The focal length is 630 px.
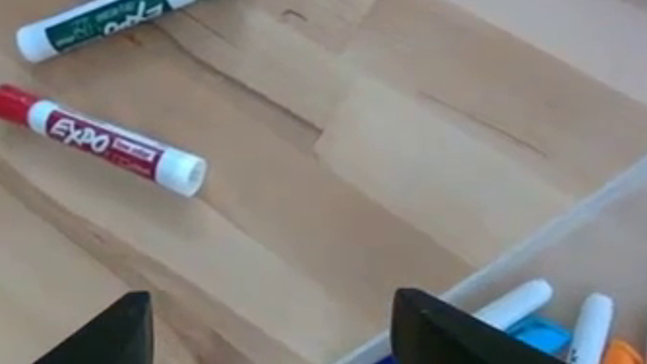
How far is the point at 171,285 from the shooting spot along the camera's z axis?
0.284 m

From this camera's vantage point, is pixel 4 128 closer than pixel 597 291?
No

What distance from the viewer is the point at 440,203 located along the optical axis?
0.269 metres

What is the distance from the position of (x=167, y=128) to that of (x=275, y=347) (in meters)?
0.114

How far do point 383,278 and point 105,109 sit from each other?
0.156m

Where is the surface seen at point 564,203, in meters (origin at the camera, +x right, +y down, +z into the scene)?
(0.092, 0.009, 0.261)

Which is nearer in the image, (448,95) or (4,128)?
(448,95)

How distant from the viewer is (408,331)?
0.101 metres

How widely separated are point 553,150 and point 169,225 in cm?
16.6

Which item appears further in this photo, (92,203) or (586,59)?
(92,203)

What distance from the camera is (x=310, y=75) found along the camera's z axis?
11.29 inches

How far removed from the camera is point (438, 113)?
0.901ft

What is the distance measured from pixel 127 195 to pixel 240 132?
63mm

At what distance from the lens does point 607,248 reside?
0.841 feet

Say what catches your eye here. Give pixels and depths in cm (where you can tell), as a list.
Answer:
- clear bin (519, 288)
- green Expo marker (134, 4): 29.0 cm

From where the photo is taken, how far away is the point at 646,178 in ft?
0.846

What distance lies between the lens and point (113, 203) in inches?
11.58

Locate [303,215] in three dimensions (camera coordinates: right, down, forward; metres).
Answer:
(-0.010, 0.015, 0.278)
